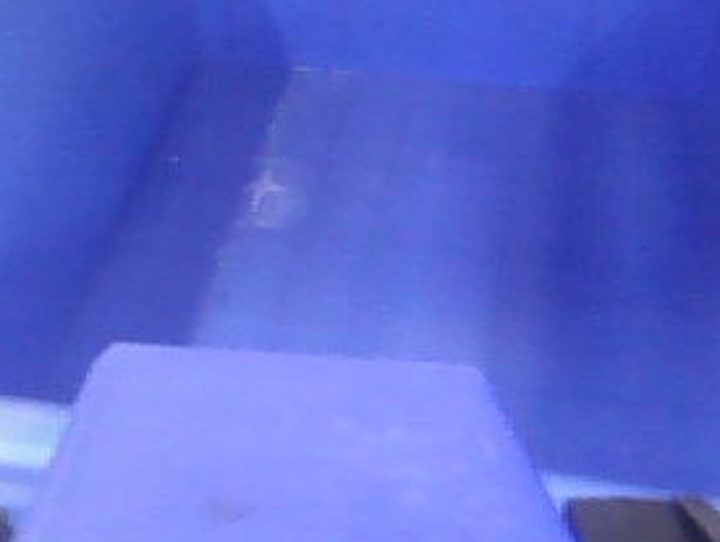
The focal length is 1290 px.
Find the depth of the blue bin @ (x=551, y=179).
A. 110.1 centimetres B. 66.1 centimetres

B

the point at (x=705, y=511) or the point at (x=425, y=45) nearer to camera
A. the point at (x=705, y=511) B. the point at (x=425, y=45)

A

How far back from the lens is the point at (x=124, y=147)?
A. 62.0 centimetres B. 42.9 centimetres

A

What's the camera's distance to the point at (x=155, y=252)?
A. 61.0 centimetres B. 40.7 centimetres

A

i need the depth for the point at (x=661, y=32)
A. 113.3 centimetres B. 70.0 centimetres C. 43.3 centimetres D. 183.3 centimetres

B

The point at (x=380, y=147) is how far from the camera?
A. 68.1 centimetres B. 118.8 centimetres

A

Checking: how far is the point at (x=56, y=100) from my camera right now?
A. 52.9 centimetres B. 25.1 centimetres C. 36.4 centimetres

A

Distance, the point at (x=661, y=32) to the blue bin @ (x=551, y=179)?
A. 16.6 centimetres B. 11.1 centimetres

B

